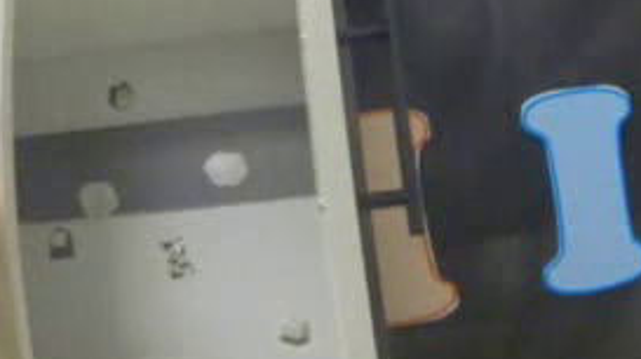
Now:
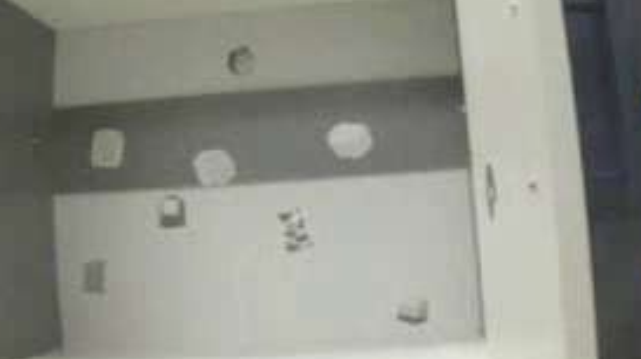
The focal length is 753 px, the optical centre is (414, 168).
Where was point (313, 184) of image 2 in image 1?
[193, 212]
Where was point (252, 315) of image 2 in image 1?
[140, 339]
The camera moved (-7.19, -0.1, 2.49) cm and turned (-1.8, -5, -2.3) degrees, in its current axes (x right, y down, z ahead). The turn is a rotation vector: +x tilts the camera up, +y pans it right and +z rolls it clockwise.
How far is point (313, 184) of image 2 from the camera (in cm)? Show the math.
Same point in image 1: (193, 212)
Lens distortion: too large to triangulate
Depth by eye: about 85.2 cm
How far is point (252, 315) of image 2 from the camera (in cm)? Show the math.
Same point in image 1: (140, 339)
Lens distortion: too large to triangulate
Depth by eye: about 82.3 cm
